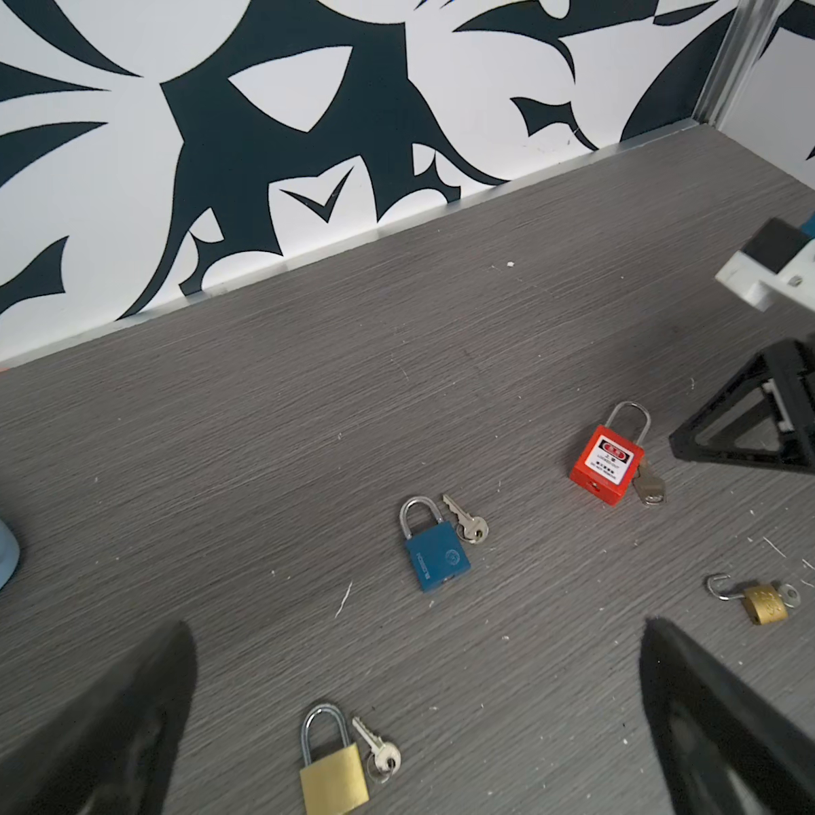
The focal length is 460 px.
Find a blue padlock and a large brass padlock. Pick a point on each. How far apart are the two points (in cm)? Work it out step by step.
Blue padlock: pixel (437, 555), depth: about 32.5 cm
Large brass padlock: pixel (333, 782), depth: about 26.2 cm
Difference in the image plane: about 11.9 cm
Depth difference = 32.5 - 26.2 = 6.3 cm
Total distance = sqrt(difference in the image plane^2 + depth difference^2) = sqrt(11.9^2 + 6.3^2) = 13.5 cm
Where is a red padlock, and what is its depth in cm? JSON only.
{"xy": [605, 468], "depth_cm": 35.0}
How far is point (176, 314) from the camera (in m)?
0.484
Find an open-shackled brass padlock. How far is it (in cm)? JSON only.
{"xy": [768, 598], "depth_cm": 30.5}
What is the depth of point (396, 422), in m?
0.403
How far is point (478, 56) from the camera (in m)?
0.494
